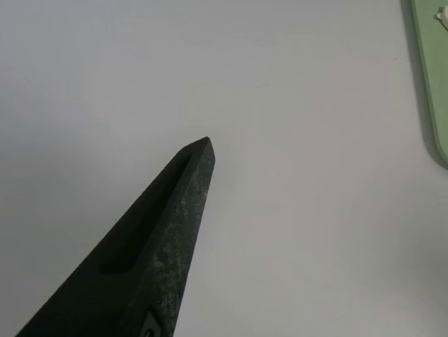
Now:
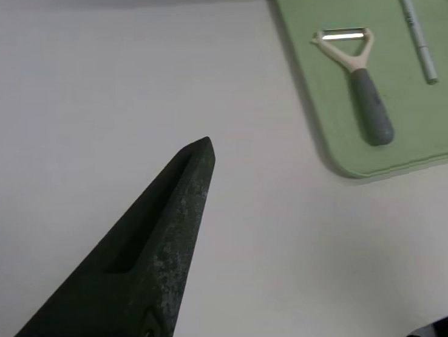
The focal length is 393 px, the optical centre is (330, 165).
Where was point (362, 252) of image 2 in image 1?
out of view
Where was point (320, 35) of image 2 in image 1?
[447, 10]
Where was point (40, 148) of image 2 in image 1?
[159, 93]
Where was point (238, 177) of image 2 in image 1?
[339, 152]
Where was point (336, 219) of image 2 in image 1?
[432, 213]
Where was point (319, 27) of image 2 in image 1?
[447, 1]
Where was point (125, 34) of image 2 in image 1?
out of view
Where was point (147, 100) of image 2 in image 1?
[261, 59]
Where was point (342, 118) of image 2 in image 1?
out of view
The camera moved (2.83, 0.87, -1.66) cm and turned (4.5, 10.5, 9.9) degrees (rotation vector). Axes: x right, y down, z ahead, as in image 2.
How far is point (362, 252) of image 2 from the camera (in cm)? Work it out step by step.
In image 1: out of view, so can't triangulate
Estimated depth ≈ 35.5 cm
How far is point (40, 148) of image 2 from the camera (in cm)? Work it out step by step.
In image 1: (159, 93)
Lens distortion: too large to triangulate
Estimated depth ≈ 30.6 cm
